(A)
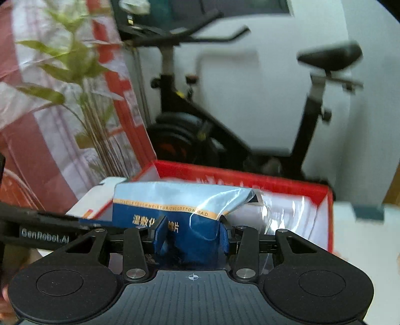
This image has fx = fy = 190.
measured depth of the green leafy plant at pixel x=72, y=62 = 40.4 centimetres
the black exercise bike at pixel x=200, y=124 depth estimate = 75.2 centimetres
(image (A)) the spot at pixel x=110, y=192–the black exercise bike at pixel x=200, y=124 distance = 44.6 centimetres
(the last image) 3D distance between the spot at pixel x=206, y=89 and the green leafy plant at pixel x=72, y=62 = 70.6 centimetres
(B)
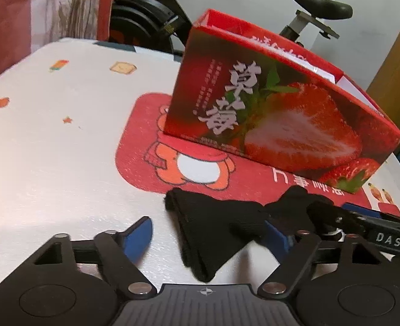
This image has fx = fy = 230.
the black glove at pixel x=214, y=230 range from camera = 18.2 centimetres
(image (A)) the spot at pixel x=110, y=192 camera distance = 51.6 centimetres
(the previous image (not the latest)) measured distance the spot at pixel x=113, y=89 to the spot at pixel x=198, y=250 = 62.9 centimetres
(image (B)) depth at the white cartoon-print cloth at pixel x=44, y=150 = 18.8 centimetres
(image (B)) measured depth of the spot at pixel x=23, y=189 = 15.4 centimetres
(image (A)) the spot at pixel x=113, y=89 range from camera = 57.1 centimetres
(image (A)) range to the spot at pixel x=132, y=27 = 57.8 centimetres
